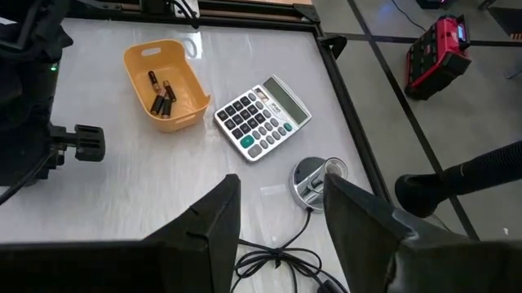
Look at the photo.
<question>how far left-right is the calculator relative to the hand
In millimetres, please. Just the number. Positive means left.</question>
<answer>3</answer>
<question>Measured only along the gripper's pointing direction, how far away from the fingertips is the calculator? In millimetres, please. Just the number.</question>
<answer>385</answer>
